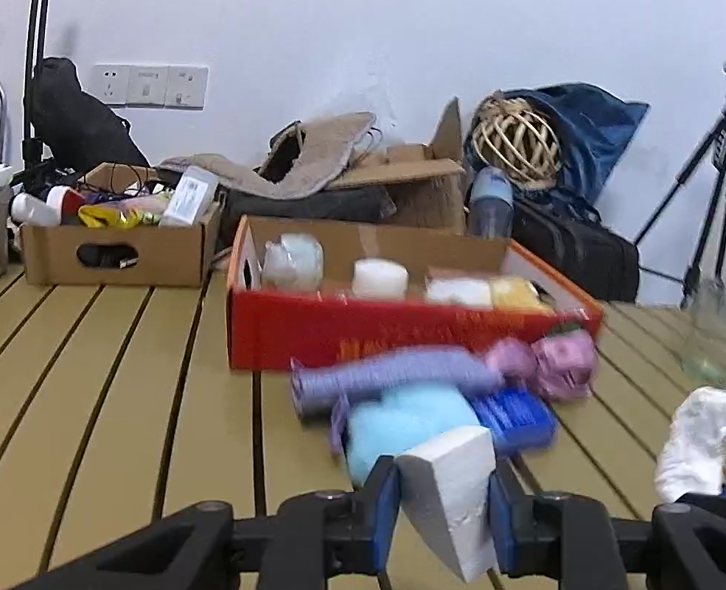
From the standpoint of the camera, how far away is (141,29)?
0.986 m

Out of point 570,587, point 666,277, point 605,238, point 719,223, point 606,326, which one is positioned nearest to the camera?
point 570,587

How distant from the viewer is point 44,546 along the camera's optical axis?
23.3 centimetres

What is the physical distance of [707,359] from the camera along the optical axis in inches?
19.86

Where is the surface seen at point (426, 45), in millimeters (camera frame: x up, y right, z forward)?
(542, 121, 1097)

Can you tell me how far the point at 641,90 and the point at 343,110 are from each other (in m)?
0.763

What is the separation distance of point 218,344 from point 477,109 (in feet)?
2.828

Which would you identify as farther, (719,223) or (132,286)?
(719,223)

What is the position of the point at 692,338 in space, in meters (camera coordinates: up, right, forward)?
(-0.043, 0.357, 0.520)

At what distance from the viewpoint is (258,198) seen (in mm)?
702

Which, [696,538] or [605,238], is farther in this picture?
[605,238]

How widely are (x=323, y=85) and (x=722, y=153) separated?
0.896 meters

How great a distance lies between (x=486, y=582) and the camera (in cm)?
25.3

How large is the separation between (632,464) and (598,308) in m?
0.155

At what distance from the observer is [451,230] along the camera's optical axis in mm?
828

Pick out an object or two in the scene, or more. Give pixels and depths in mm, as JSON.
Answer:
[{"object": "slatted table", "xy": [81, 372], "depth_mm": 396}]

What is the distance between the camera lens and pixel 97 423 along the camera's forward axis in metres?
0.339

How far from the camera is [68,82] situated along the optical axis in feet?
2.685
